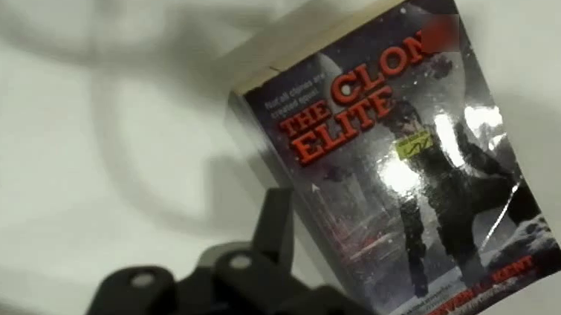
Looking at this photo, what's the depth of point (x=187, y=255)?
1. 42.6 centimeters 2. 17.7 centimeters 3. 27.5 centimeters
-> 3
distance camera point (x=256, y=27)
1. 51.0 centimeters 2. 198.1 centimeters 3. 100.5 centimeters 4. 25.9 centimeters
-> 4
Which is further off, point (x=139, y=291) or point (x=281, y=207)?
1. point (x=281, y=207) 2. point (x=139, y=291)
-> 1
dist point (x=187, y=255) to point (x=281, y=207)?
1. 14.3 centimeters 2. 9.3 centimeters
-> 1
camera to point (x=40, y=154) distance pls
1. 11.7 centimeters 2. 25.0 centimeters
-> 2
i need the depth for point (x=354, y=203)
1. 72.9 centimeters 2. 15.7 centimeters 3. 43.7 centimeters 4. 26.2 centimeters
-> 4
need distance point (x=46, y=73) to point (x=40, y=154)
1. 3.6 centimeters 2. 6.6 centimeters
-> 1
